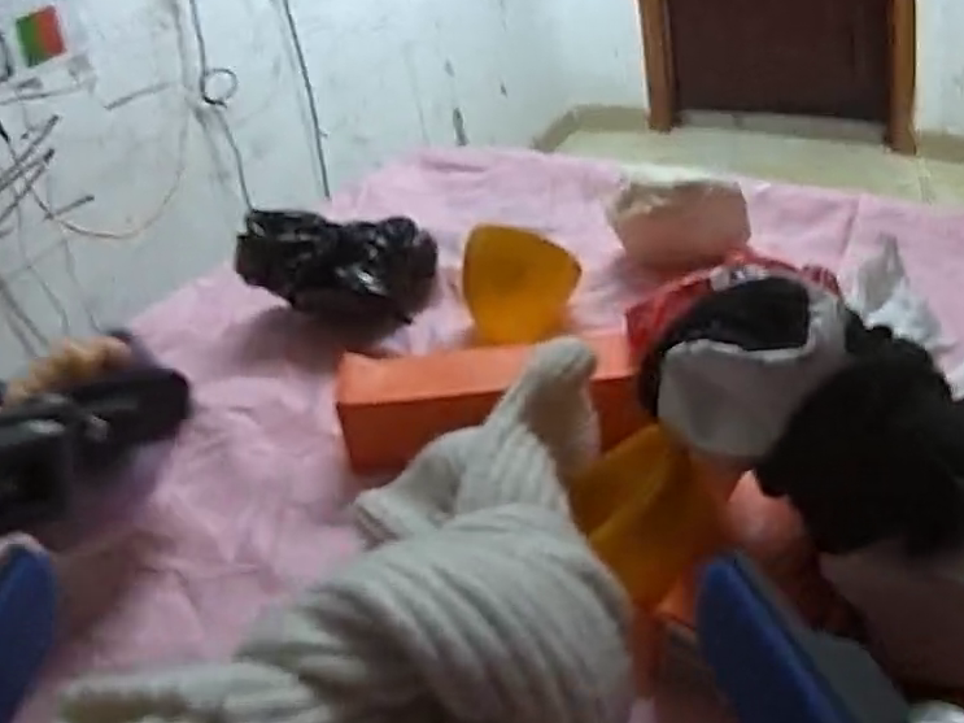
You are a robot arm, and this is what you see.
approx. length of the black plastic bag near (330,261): 0.077 metres
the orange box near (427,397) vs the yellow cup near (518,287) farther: the yellow cup
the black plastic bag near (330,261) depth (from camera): 0.288 metres
